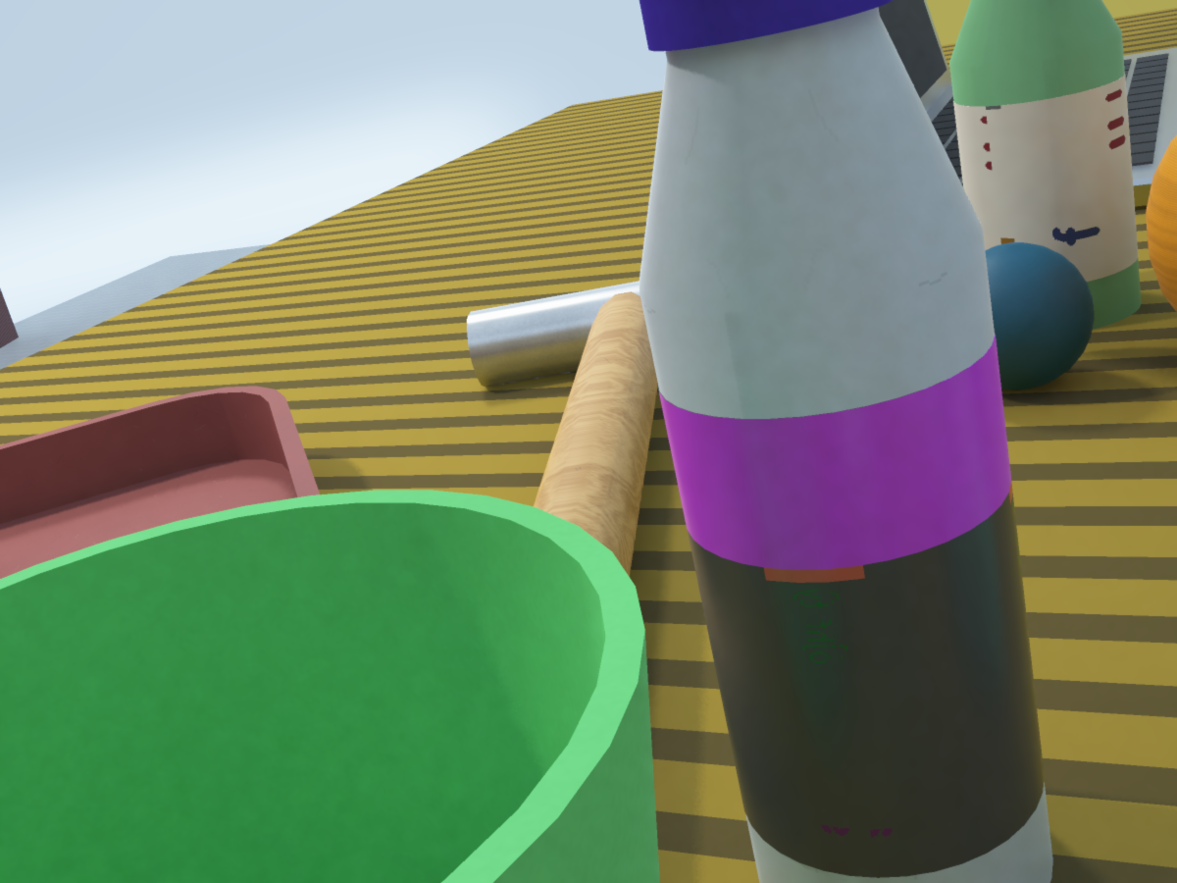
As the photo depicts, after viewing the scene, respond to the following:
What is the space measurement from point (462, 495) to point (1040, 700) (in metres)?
0.144

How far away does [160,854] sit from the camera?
0.486ft

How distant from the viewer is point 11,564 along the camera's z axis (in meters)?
0.405

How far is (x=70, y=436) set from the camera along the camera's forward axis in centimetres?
44.2

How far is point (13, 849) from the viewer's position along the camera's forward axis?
5.50 inches

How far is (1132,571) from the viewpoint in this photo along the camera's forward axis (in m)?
0.273

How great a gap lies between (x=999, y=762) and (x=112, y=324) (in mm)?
641

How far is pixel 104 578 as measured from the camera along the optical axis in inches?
5.63

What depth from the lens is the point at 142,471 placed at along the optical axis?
17.81 inches

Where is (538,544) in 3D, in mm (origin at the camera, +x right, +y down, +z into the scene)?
(-4, 9, 124)

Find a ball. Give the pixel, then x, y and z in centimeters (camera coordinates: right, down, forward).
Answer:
(1037, 313), at (11.6, -3.3, 35.1)

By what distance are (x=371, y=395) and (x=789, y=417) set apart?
35.6 centimetres

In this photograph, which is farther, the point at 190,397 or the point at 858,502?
the point at 190,397

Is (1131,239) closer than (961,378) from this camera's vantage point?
No

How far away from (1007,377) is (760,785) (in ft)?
0.665

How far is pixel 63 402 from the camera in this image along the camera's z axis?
59.1cm

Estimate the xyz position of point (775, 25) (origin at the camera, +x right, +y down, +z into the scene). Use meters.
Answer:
(0.021, -0.046, 0.151)

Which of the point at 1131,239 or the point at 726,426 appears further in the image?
the point at 1131,239
